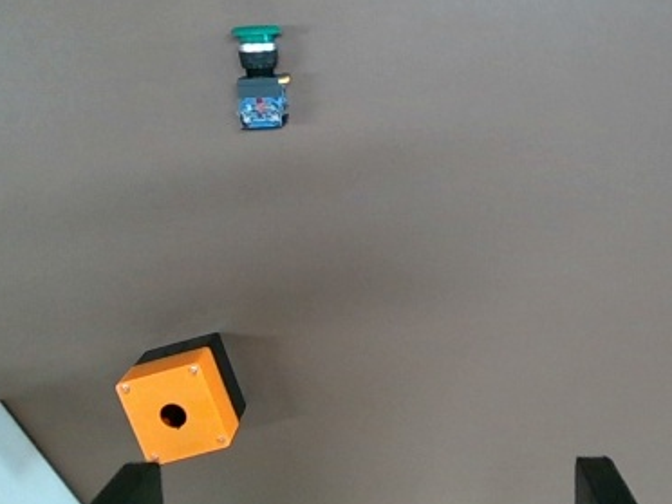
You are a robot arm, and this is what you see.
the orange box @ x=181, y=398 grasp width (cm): 9
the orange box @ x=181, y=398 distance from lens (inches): 22
